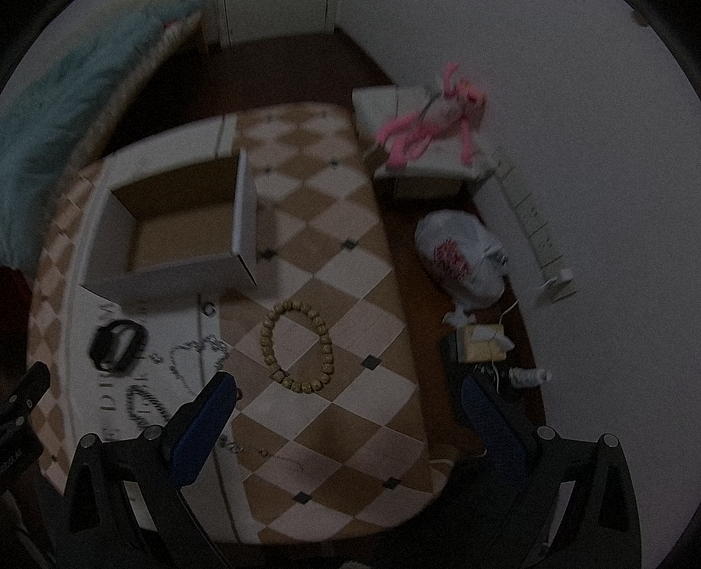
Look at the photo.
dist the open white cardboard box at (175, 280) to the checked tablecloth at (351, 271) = 0.17 m
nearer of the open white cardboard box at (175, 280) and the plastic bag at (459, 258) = the open white cardboard box
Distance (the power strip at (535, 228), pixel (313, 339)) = 0.64 m
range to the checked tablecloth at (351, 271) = 0.27 m
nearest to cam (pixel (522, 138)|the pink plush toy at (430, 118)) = pixel (522, 138)
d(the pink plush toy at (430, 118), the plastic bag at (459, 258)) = 0.45 m
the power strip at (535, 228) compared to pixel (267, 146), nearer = pixel (267, 146)
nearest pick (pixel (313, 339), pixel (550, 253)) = pixel (313, 339)
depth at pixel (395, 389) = 0.24 m
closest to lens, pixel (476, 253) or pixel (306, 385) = pixel (306, 385)
